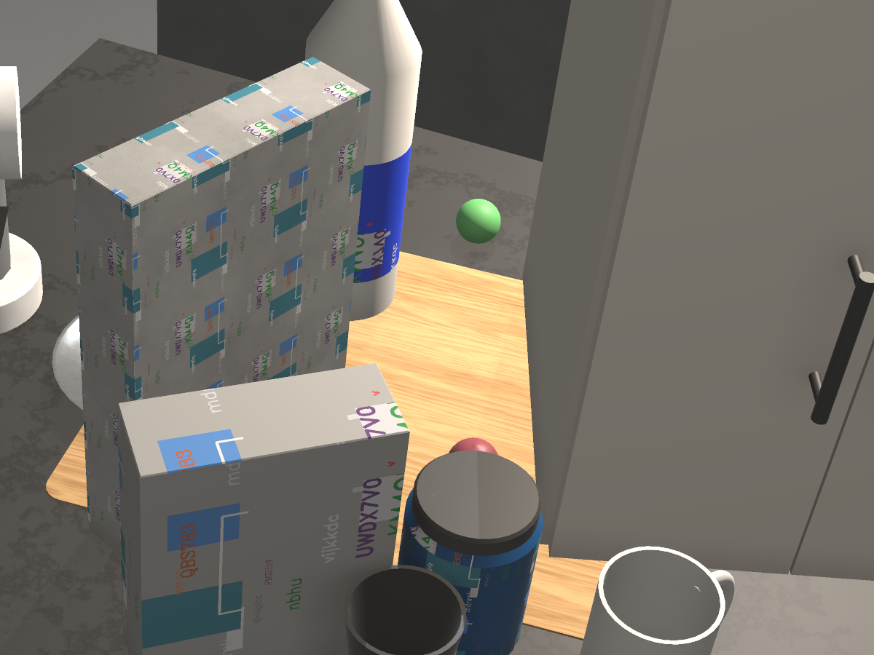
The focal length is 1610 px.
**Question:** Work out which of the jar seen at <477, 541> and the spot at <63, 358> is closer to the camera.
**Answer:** The jar seen at <477, 541> is nearer the lens.

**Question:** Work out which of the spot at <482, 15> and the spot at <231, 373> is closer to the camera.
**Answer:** The spot at <231, 373> is nearer the lens.

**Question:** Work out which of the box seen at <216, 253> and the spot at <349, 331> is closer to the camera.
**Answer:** The box seen at <216, 253> is nearer the lens.

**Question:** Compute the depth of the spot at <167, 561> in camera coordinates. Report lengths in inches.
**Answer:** That's 37.0 in.

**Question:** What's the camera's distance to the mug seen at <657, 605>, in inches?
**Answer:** Approximately 41.7 in.

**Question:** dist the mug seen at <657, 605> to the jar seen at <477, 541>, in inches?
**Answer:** Close to 5.9 in.

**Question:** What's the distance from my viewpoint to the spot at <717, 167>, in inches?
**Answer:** It's about 37.0 in away.

